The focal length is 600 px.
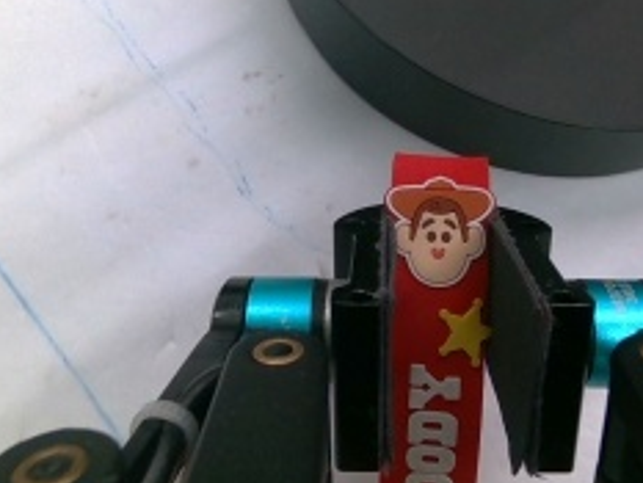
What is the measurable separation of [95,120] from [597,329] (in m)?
0.12

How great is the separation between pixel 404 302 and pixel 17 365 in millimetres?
92

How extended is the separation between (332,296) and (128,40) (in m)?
0.10

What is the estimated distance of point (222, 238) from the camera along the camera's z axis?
142 mm

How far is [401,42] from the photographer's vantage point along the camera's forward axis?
15.1 cm

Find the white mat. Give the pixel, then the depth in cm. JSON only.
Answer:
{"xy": [1, 175], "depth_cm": 14.6}

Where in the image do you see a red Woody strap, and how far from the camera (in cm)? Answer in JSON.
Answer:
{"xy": [431, 396], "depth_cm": 8.9}

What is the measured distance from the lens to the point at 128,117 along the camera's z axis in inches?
5.86

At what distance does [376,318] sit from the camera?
0.08m

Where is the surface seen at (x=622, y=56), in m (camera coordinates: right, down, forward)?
(0.080, -0.049, 0.151)

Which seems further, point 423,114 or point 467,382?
point 423,114

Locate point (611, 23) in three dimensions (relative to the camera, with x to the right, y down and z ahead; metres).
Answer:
(0.078, -0.059, 0.153)

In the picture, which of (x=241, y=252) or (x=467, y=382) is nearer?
(x=467, y=382)

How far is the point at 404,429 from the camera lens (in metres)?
0.09

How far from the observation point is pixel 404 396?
8.9cm

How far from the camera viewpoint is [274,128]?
148 mm

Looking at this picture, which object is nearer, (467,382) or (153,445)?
(153,445)

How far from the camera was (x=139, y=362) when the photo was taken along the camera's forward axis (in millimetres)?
135

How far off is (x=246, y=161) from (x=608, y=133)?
0.269 ft
